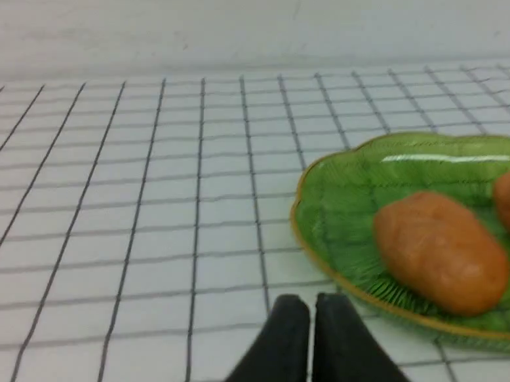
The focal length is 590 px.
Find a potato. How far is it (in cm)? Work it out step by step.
Location: (442, 251)
Edge pixels: (378, 211), (505, 289)
Apparent span = sqrt((505 - 378)**2 + (289 - 211)**2) = 149 px
Actual span ~ 8.7 cm
Depth = focal length * actual span / apparent span = 590 * 8.7 / 149 = 34.4 cm
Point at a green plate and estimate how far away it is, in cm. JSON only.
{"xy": [337, 196], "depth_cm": 46.2}
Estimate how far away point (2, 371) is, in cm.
33.0
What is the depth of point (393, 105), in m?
0.658
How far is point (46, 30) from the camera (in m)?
0.695
